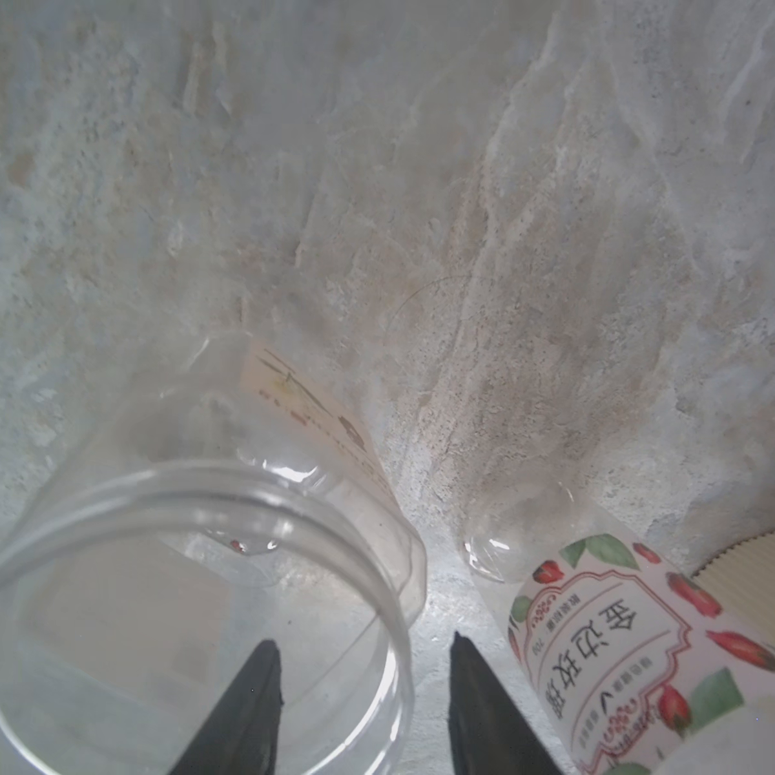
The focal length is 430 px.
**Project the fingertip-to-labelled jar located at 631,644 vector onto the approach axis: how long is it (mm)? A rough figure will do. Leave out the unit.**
17

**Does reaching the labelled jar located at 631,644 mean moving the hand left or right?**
right

